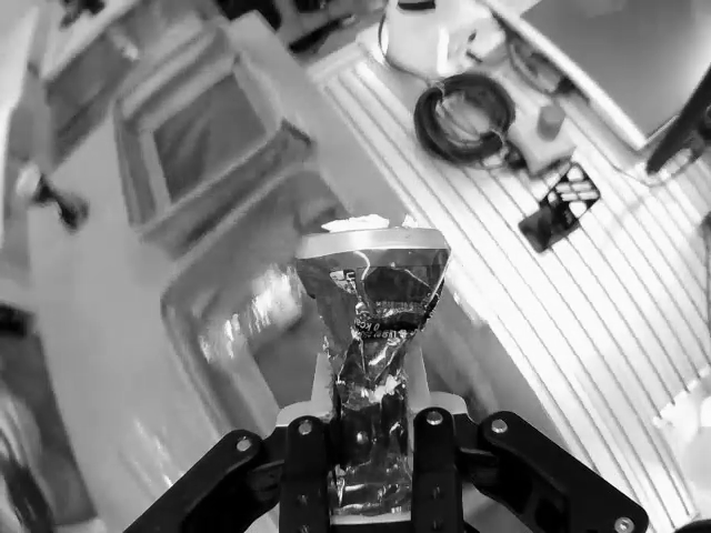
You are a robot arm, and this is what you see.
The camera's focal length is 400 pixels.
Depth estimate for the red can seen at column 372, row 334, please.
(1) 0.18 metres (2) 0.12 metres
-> (2)
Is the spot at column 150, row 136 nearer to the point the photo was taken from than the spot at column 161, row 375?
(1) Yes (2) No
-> (2)
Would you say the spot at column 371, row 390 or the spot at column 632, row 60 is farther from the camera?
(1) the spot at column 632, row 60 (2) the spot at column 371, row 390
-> (1)
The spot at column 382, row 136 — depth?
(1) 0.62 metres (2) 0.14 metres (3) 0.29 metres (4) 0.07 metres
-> (1)
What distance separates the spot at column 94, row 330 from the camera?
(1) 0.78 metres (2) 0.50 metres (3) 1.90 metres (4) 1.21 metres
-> (2)
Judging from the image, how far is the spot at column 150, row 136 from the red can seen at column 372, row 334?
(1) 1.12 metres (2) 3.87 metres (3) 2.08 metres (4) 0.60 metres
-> (4)
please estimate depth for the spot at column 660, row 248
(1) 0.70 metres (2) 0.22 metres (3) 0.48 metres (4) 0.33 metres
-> (3)
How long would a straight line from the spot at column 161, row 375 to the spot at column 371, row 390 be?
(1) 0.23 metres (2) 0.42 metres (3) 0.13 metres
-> (2)
